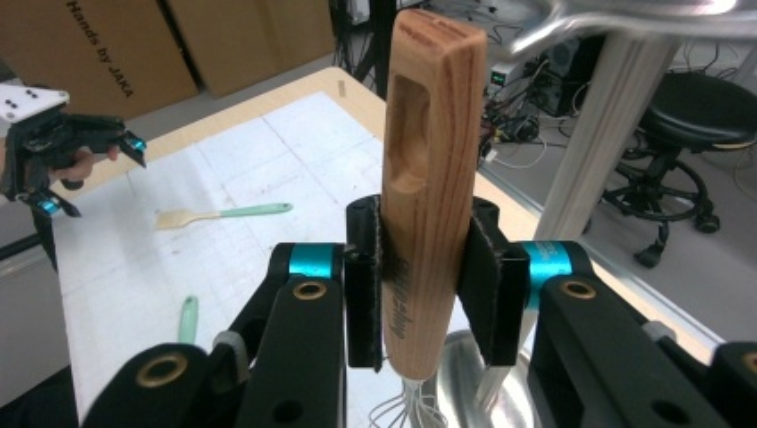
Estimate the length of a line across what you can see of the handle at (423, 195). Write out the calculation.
True size ~ 2.0 cm
Endpoints: (383, 192), (472, 200)
Size in pixels = sqrt((472 - 383)**2 + (200 - 192)**2) = 89 px
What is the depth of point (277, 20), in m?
1.892
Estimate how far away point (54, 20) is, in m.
1.501
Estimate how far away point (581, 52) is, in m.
1.435
